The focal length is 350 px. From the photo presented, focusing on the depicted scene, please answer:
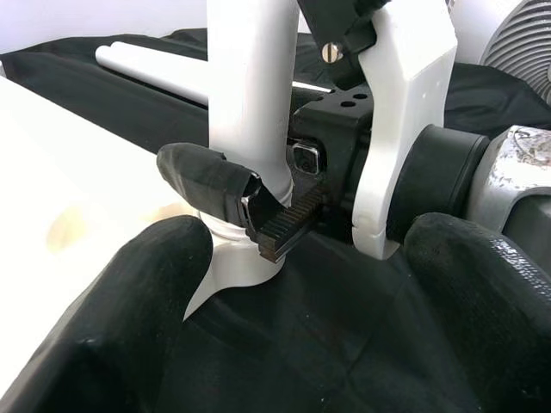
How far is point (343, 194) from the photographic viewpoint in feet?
0.45

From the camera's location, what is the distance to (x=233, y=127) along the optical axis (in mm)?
160

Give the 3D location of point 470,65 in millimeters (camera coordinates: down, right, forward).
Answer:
(-206, 283, 521)

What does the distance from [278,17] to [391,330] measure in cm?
16.8

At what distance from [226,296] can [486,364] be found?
6.33 inches

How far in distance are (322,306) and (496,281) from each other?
0.485 feet

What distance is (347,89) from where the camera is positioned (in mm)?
128

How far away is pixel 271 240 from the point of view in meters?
0.13

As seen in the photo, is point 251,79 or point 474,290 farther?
point 251,79

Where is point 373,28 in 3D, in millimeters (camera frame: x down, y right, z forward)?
(-52, 28, 103)

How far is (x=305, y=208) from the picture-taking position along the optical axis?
14.5 cm

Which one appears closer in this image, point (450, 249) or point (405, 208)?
point (450, 249)

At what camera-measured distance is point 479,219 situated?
0.351 feet

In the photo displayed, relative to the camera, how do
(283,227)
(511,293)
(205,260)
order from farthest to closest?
(283,227) → (205,260) → (511,293)

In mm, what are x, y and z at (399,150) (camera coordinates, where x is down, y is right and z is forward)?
(-18, 40, 118)

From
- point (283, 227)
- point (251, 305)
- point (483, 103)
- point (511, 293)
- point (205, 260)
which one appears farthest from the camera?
point (483, 103)

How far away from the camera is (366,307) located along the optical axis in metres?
0.21

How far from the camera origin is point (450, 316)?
0.260ft

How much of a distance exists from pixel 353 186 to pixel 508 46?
21.21 inches

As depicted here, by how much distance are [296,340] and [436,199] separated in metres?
0.11

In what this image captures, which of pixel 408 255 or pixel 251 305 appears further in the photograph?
pixel 251 305

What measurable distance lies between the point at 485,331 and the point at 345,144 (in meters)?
0.08

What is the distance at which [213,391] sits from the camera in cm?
16.8
